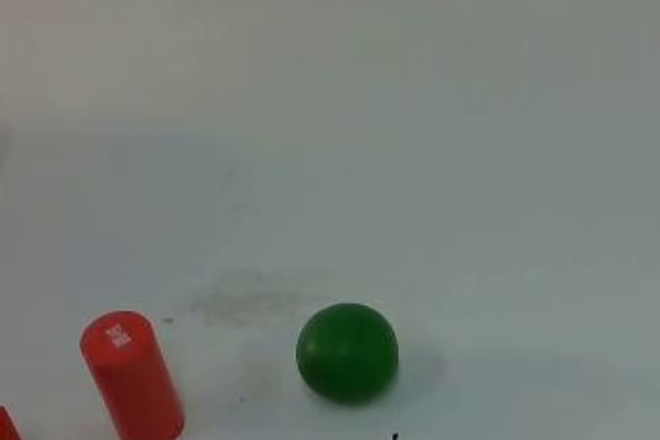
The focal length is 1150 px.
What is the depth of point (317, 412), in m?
0.508
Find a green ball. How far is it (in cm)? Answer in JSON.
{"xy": [346, 344], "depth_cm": 48.6}
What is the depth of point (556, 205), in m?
0.591
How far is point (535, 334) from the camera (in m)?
0.533
